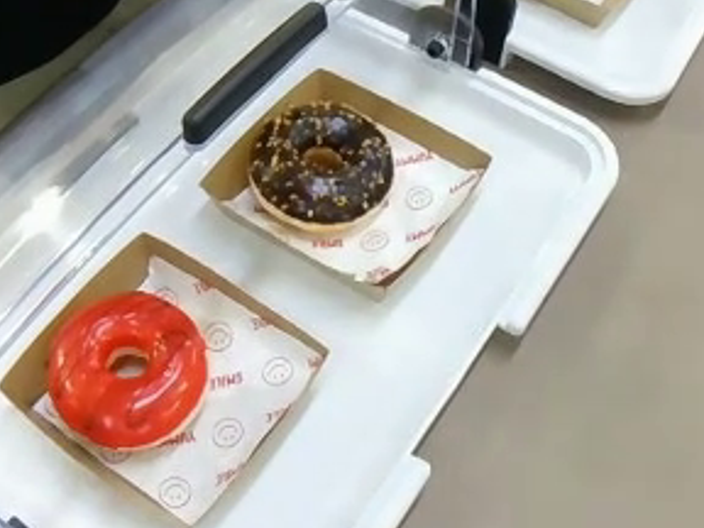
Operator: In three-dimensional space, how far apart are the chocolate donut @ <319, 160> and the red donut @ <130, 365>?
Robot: 0.176 m
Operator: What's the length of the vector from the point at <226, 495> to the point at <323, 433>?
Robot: 0.065 m
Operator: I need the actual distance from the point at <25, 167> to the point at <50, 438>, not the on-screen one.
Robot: 0.172 m
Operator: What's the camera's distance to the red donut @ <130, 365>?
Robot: 0.489 m
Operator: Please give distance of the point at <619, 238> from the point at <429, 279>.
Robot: 0.138 m
